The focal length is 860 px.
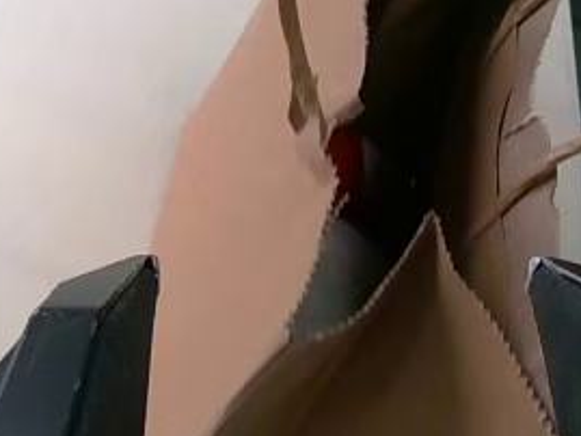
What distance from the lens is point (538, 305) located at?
100mm

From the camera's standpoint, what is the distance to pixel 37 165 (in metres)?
0.311

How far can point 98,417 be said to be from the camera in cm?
6.9

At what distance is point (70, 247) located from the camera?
293 millimetres

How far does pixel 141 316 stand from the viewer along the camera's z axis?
89 millimetres

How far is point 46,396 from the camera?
0.219 ft

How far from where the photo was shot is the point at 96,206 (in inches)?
12.07

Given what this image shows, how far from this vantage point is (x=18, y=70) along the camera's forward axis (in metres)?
0.337

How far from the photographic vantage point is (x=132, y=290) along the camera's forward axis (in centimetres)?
8.5
